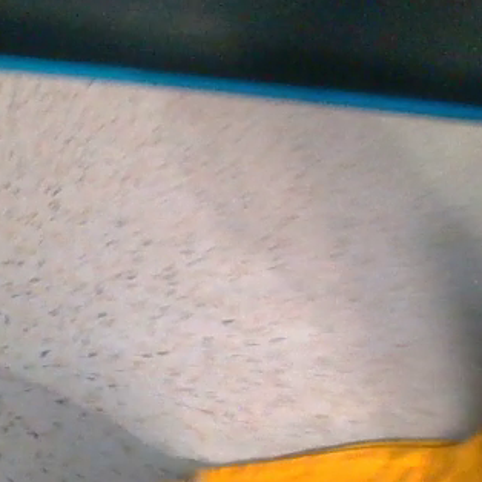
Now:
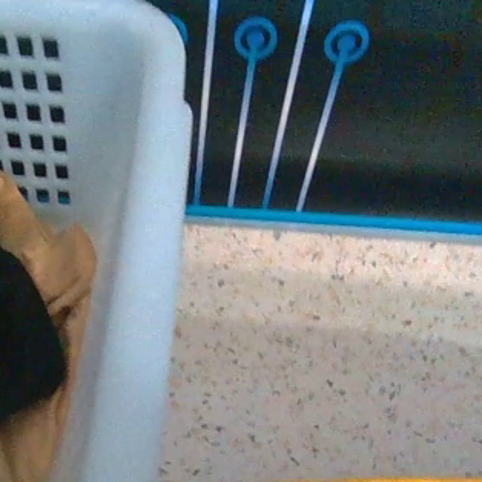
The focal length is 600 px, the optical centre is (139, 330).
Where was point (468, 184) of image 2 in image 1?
[115, 35]
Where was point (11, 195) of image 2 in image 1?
out of view
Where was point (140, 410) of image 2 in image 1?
out of view
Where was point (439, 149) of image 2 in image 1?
[86, 1]
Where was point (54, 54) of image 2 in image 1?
out of view
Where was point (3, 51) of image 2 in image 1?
out of view
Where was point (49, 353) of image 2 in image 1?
out of view
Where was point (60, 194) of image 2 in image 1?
out of view
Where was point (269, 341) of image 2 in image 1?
out of view
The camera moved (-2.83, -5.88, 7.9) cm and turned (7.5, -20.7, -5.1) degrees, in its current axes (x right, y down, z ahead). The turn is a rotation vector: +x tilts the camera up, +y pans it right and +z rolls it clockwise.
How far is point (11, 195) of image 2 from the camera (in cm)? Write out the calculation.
Same point in image 1: out of view, so can't triangulate
Estimated depth ≈ 26.6 cm
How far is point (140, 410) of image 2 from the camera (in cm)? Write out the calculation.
Same point in image 1: out of view, so can't triangulate
Estimated depth ≈ 14.0 cm
